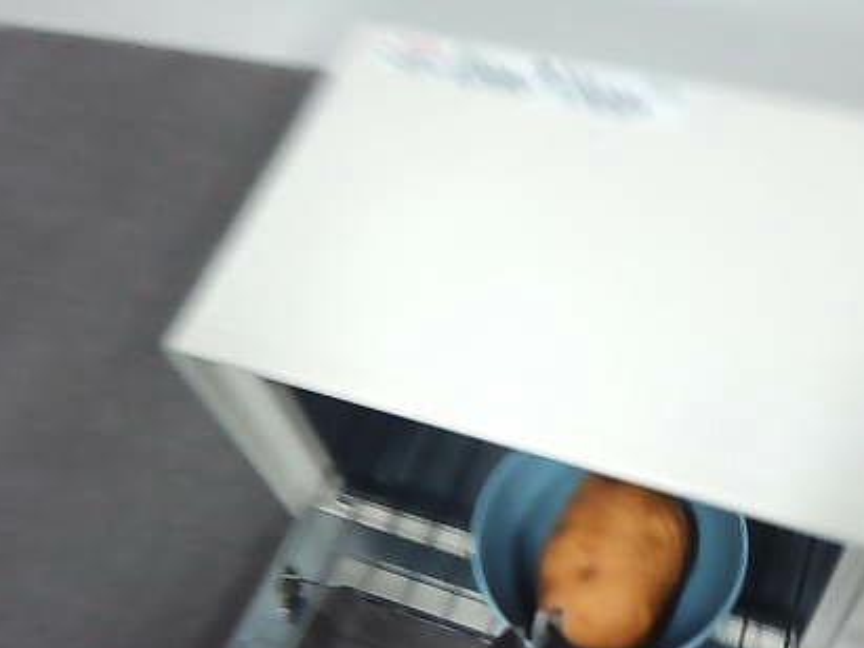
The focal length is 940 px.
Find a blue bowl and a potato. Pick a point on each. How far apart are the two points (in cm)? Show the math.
Blue bowl: at (524, 499), depth ≈ 43.7 cm
Potato: at (616, 548), depth ≈ 40.0 cm
Gap across the image ≈ 4.4 cm
Depth gap = 43.7 - 40.0 = 3.7 cm
Total distance = sqrt(gap across the image^2 + depth gap^2) = sqrt(4.4^2 + 3.7^2) = 5.7 cm
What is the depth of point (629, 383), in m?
0.364
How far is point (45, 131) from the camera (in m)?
0.770
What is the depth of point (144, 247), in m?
0.700
